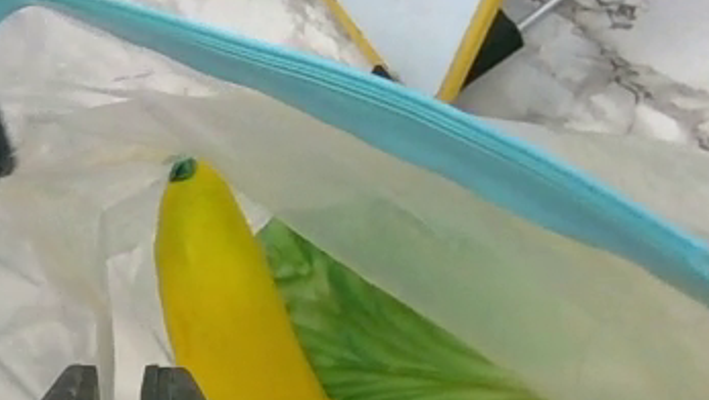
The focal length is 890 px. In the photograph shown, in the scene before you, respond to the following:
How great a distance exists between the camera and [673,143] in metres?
0.365

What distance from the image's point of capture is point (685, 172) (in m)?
0.350

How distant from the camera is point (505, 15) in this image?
1.381 ft

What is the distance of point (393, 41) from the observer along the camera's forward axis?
39.2 cm
